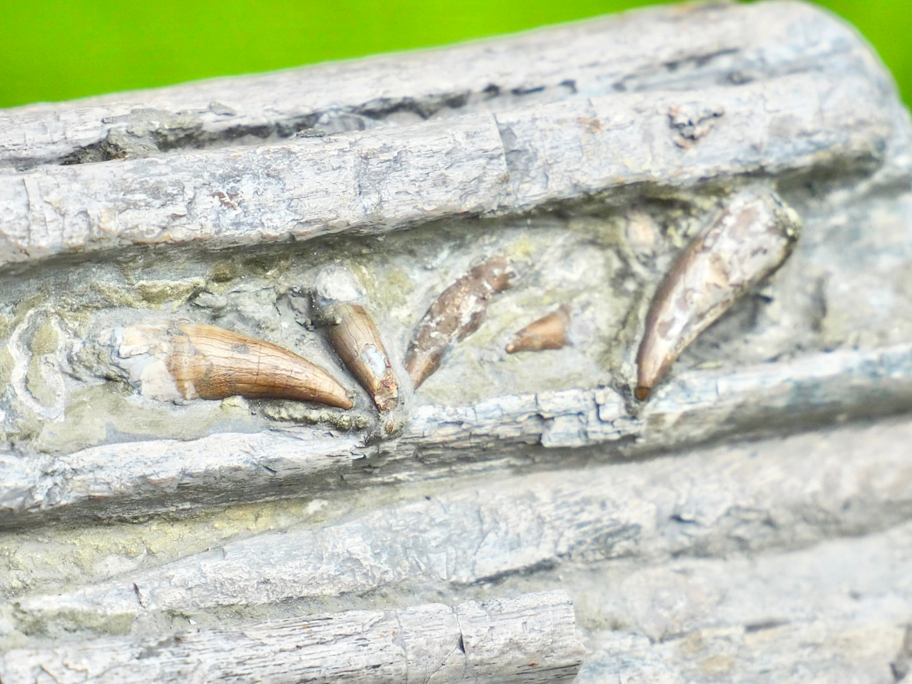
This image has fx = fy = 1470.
depth at the fossil specimen seen at (218, 365):
254 mm
pixel (45, 555) depth estimate:
253 mm
the fossil specimen seen at (218, 365)–pixel (651, 546) distance:
88 mm
measured depth of pixel (787, 93):
282 mm
camera range to pixel (129, 139):
263 mm
line length pixel (45, 555) to pixel (129, 139):
75 mm
